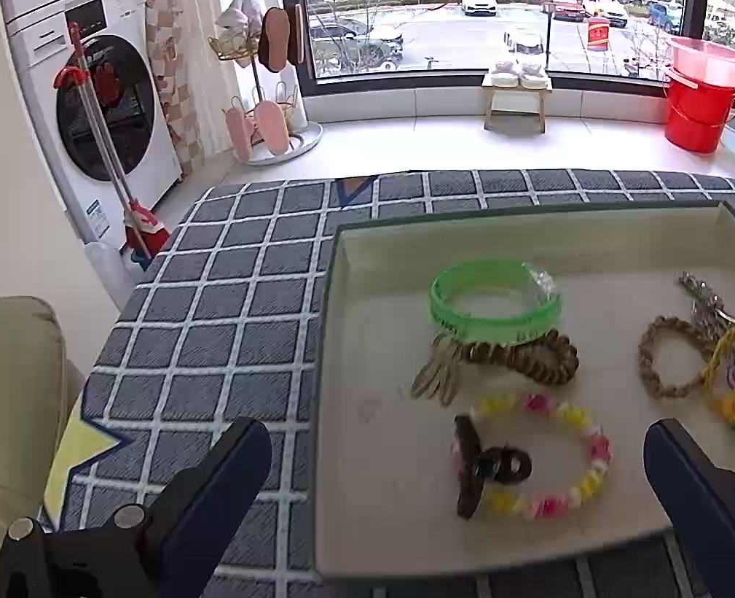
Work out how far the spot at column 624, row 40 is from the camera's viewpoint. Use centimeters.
148 cm from the camera.
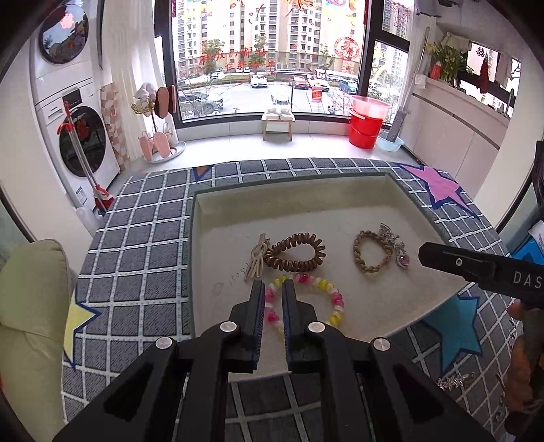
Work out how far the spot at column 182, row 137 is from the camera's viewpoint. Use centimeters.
168 cm from the camera.
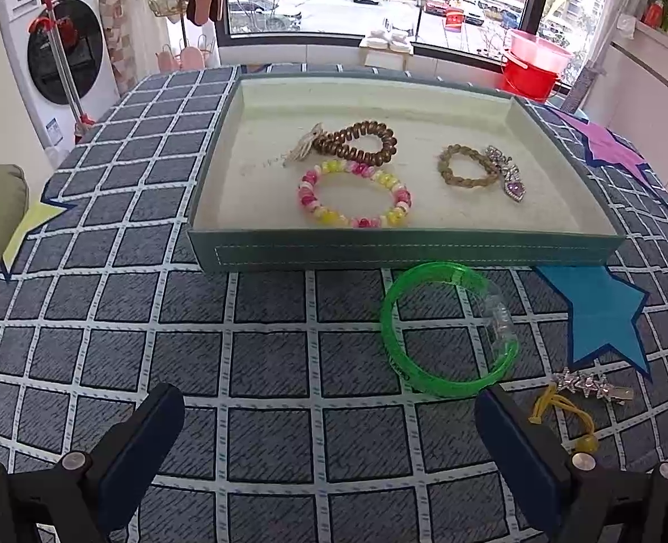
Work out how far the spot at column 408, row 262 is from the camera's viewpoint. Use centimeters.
19 cm from the camera.
